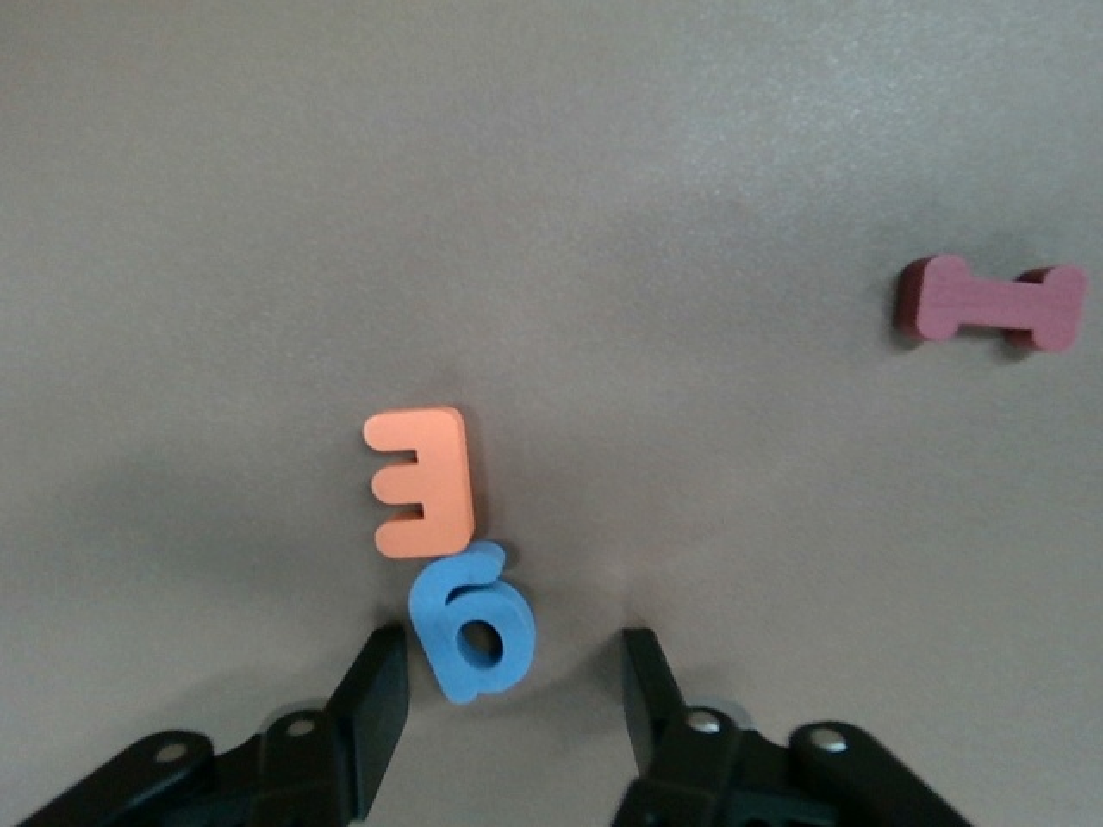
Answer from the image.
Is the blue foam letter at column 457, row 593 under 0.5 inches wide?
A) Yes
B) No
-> B
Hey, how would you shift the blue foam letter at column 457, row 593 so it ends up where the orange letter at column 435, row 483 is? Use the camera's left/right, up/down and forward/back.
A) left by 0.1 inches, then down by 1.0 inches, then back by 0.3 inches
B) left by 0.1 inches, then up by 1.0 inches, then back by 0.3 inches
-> B
